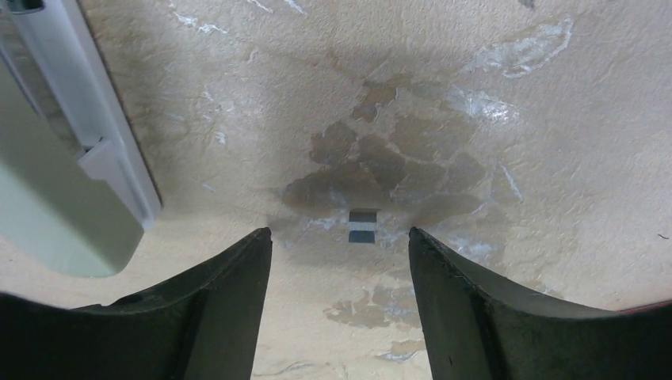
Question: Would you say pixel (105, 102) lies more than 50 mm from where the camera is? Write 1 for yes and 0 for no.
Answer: 1

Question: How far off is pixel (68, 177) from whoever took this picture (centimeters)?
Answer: From where the picture was taken, pixel (68, 177) is about 9.9 cm away.

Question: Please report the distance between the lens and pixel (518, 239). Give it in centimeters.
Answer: Relative to the camera, pixel (518, 239) sits at a depth of 15.3 cm.

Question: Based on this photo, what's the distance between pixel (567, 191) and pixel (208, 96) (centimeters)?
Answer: As the crow flies, pixel (567, 191) to pixel (208, 96) is 14.2 cm.

